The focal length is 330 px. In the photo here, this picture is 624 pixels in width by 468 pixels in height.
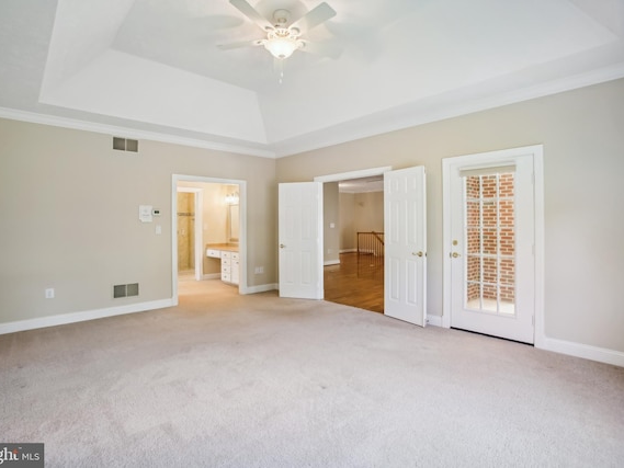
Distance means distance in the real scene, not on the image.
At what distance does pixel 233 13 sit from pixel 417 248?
3.33 meters

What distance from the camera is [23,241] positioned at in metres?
4.28

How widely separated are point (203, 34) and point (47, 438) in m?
3.67

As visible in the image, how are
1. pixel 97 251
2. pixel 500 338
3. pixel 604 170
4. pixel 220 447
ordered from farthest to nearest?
pixel 97 251
pixel 500 338
pixel 604 170
pixel 220 447

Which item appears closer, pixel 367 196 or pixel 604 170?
pixel 604 170

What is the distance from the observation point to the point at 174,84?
14.6 ft

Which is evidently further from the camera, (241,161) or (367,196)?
(367,196)

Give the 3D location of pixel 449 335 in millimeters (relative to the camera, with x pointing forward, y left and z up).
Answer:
(3884, -1637, -1216)

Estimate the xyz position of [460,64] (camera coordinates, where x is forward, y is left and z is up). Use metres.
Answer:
(3.31, -1.51, 1.73)

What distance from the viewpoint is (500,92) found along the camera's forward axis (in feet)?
11.7

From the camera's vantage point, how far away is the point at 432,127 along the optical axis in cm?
428

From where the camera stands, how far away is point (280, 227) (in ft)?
20.3

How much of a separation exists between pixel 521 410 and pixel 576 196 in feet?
7.16

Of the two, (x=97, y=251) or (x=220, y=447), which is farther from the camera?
(x=97, y=251)

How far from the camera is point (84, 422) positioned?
2244 mm

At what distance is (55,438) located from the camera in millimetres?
2071

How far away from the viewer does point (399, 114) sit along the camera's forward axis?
4346 millimetres

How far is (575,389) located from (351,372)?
5.87ft

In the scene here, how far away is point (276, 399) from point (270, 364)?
2.16 feet

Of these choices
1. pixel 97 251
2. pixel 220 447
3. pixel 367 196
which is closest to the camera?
pixel 220 447

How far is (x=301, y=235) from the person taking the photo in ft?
19.6

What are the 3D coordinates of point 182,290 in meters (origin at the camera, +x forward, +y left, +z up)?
(6.67, 2.59, -1.15)

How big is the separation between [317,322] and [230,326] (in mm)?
1148
